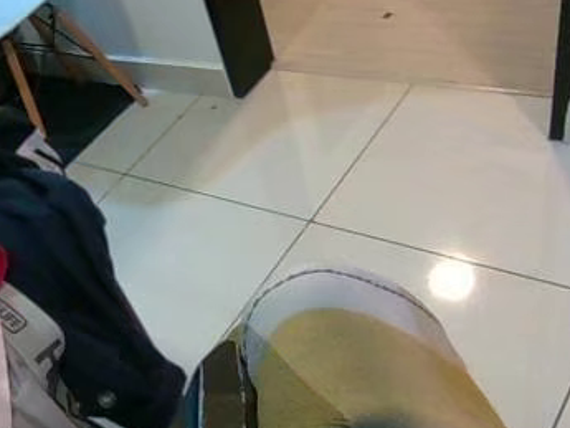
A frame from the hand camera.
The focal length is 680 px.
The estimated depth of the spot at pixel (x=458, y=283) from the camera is 115.9 cm.
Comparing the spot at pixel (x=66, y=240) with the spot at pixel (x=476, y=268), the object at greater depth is the spot at pixel (x=476, y=268).
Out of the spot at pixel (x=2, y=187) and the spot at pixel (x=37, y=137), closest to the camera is the spot at pixel (x=2, y=187).
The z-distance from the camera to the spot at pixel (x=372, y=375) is 7.6 cm.
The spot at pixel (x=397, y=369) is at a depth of 7.9 cm.
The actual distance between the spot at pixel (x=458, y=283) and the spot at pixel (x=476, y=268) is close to 4.4 cm.
